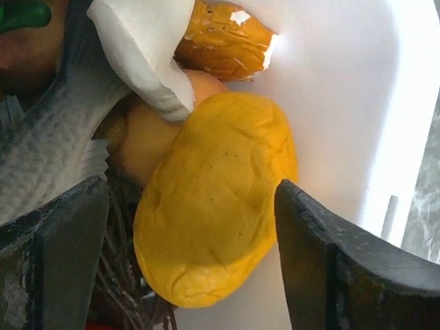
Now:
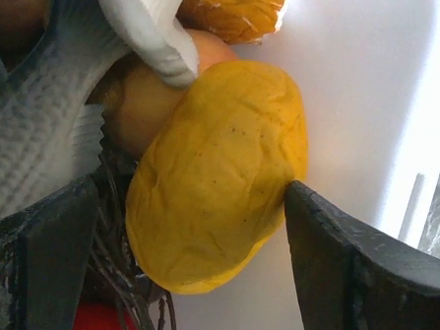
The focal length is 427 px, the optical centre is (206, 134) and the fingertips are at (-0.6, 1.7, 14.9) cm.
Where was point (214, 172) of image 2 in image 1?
[210, 191]
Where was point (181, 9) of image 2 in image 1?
[178, 52]
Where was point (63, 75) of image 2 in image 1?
[72, 114]
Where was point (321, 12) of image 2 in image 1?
[303, 50]
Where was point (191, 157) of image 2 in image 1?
[190, 178]
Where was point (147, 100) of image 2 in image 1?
[148, 135]
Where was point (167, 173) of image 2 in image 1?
[169, 195]
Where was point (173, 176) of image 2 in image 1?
[175, 197]
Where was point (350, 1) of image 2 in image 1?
[328, 41]
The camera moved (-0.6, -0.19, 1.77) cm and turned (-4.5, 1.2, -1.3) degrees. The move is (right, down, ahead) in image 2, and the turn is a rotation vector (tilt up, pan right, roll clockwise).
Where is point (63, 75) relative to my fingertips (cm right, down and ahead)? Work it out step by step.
Same point in image 1: (72, 114)
Lens distortion: small
With the camera's turn undone = (72, 114) rotated by (4.5, -1.2, 1.3) degrees = (62, 77)
Disparity in y = 77 - 75 = 2 px, too small to triangulate
Estimated depth ≈ 14.0 cm
Right of the camera = (x - centre x) * depth / focal length = (63 - 206) * 14.0 / 427 = -4.7 cm
Down from the camera = (y - centre y) * depth / focal length = (75 - 134) * 14.0 / 427 = -1.9 cm
From the fingertips = (right, down, depth) - fingertips = (-4.7, -1.9, 14.0) - (-0.6, 1.7, 14.9) = (-4.1, -3.6, -0.9) cm
Between the fingers? no
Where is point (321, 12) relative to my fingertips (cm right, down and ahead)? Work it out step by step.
Same point in image 1: (303, 50)
Lens distortion: small
With the camera's turn undone = (303, 50) rotated by (4.5, -1.2, 1.3) degrees = (298, 17)
Disparity in x = 298 - 321 = -23 px
Pixels from centre = 298 - 206 = 92 px
Depth = (focal length * move right - pixels from centre * move ahead) / disparity = (427 * (-0.6) - 92 * 1.77) / (-23) = (-256.2 - 162.84) / (-23) = -419.04 / (-23) = 18.2 cm
Right of the camera = (x - centre x) * depth / focal length = (321 - 206) * 18.2 / 427 = 4.9 cm
Down from the camera = (y - centre y) * depth / focal length = (12 - 134) * 18.2 / 427 = -5.2 cm
From the fingertips = (right, down, depth) - fingertips = (4.9, -5.2, 18.2) - (-0.6, 1.7, 14.9) = (5.5, -6.9, 3.3) cm
Between the fingers? no
